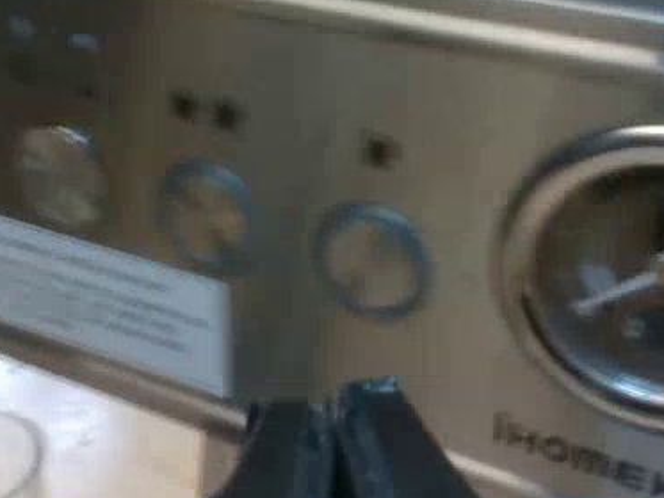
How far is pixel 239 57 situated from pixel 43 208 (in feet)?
0.18

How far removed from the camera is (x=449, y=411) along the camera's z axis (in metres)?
0.17

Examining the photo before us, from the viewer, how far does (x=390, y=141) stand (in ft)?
0.52

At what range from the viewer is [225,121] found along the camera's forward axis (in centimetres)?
16.9

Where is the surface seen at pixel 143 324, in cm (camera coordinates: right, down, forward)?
(-3.4, 1.4, 19.8)

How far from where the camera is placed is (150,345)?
7.87 inches

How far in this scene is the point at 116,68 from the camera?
0.17 m

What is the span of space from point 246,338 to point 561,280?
5.8 centimetres

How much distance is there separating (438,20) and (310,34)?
0.02m

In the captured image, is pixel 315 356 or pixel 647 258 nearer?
pixel 647 258

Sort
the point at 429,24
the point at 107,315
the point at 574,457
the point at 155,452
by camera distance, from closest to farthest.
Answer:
1. the point at 429,24
2. the point at 574,457
3. the point at 107,315
4. the point at 155,452

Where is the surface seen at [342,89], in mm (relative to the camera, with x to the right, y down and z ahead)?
(2, -23, 157)

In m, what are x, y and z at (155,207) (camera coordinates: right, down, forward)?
(-0.030, -0.007, 0.184)

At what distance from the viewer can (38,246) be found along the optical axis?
20.2 cm

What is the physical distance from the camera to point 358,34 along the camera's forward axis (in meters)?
0.15

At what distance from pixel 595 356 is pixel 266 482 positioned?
78 millimetres

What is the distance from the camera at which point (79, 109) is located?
182 millimetres

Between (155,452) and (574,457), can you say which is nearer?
(574,457)

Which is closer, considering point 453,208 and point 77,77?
point 453,208

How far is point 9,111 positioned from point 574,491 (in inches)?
4.47

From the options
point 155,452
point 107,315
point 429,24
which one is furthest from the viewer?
point 155,452

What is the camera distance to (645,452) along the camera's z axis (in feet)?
0.53
